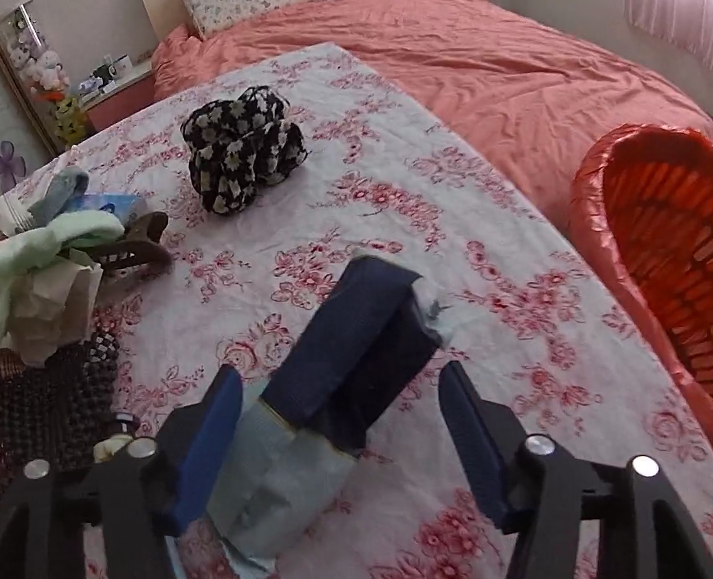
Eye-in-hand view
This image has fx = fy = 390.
delta depth pixel (548, 124) vs pixel (120, 362)? Reply in plain English. It's 48.0cm deeper.
delta depth pixel (308, 385) vs pixel (169, 449)? Reply in plain English. It's 3.5cm deeper.
delta depth pixel (564, 159) vs pixel (492, 549)? Reply in plain English. It's 48.2cm deeper.
Tell me the distance from the camera to pixel (80, 252). Reply in plain English. Somewhere near 13.4cm.
Can you measure pixel (564, 159) to pixel (308, 385)? Reply in plain English. Looks like 65.8cm.
